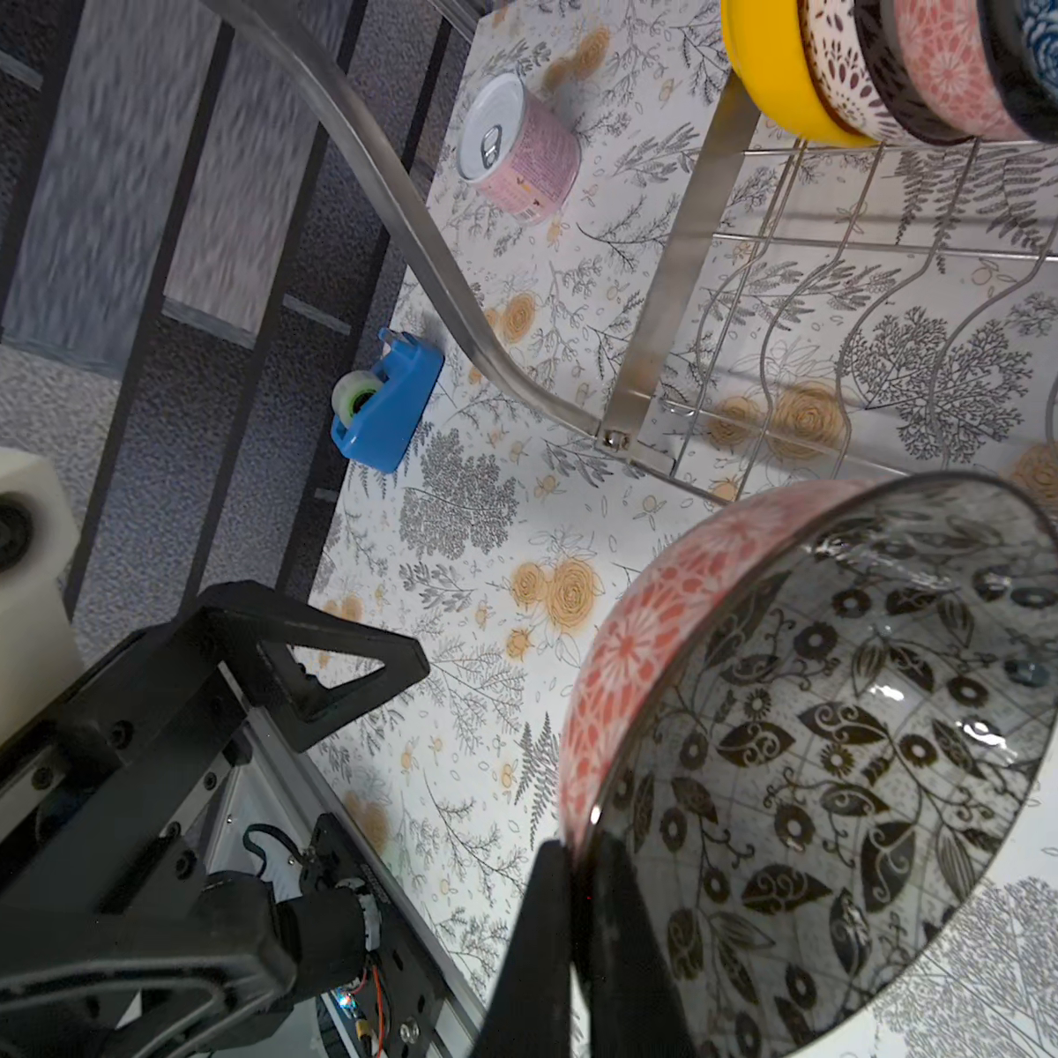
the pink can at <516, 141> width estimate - 9.6cm
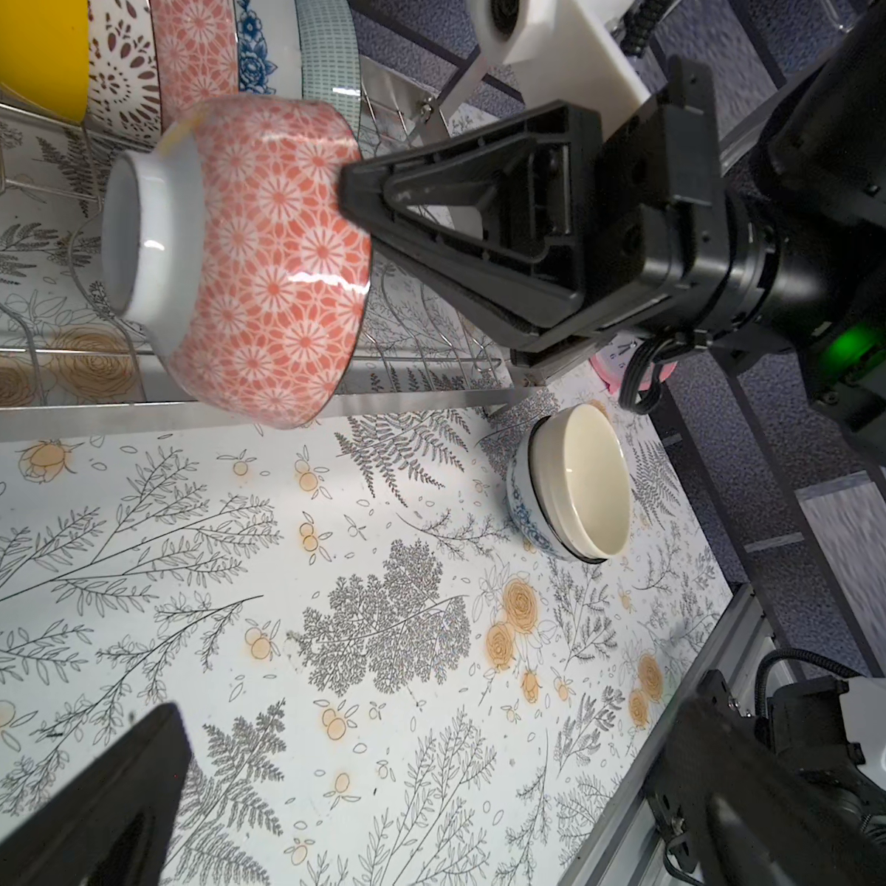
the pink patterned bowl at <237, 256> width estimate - 9.1cm
